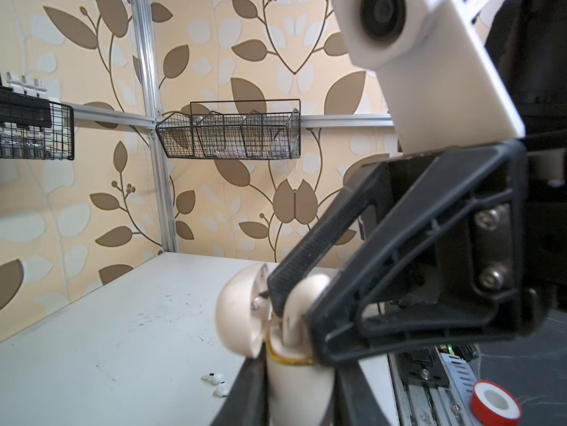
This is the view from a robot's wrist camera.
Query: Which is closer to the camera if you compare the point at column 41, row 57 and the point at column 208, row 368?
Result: the point at column 208, row 368
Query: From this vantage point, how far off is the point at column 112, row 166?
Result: 698 mm
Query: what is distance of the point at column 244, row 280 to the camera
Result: 89 mm
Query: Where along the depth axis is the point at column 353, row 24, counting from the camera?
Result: 108 mm
